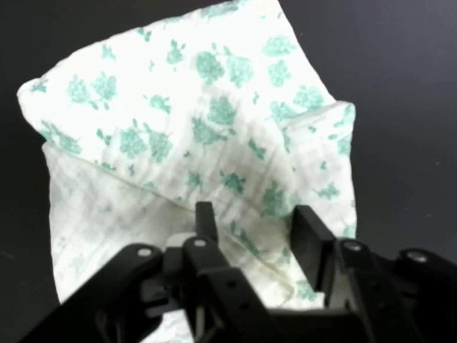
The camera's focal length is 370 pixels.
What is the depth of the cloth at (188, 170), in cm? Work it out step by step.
True span ≈ 15.0 cm
Edge pixels: (50, 199), (351, 138)
Span in pixels = √((351 - 50)² + (199 - 138)²) = 307 px
Distance from the camera = focal length · true span / span in pixels = 370 · 15.0 / 307 = 18.1 cm
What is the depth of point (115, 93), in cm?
18.0
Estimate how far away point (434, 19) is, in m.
0.177
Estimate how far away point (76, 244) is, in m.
0.191
